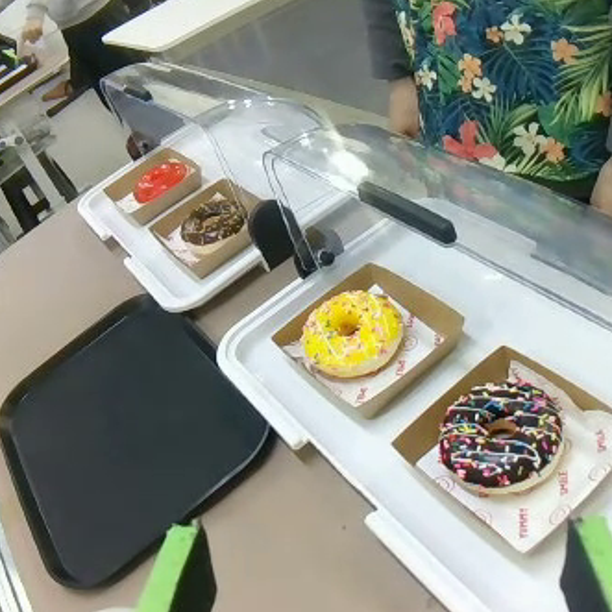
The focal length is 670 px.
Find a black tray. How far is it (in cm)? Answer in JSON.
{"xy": [128, 431], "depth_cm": 65.3}
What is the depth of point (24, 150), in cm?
193.5
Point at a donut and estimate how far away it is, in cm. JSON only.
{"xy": [501, 428], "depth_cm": 47.6}
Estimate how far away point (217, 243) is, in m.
0.803
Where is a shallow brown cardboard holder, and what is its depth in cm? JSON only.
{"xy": [420, 302], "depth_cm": 61.8}
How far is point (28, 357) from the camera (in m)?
0.803
